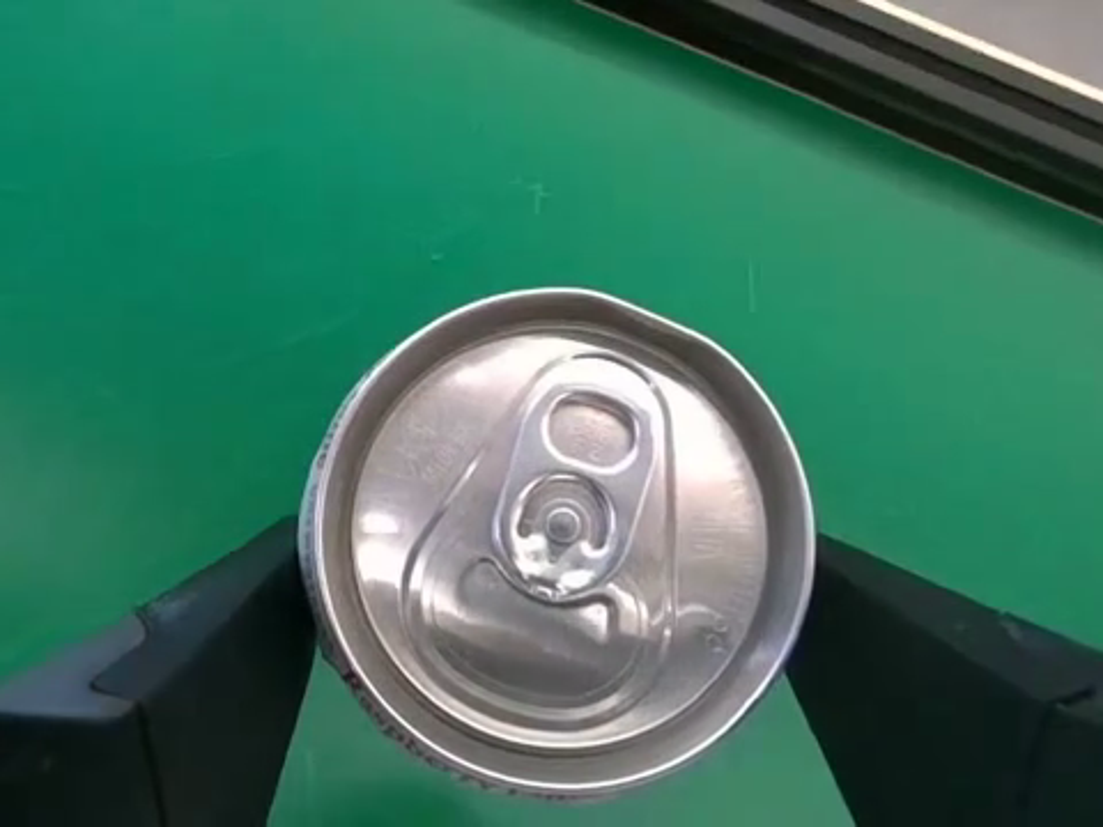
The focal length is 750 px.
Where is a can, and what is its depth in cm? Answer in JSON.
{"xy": [557, 524], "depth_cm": 8.7}
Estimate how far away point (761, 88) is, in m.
0.22
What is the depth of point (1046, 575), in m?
0.20
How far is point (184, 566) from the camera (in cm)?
19.5
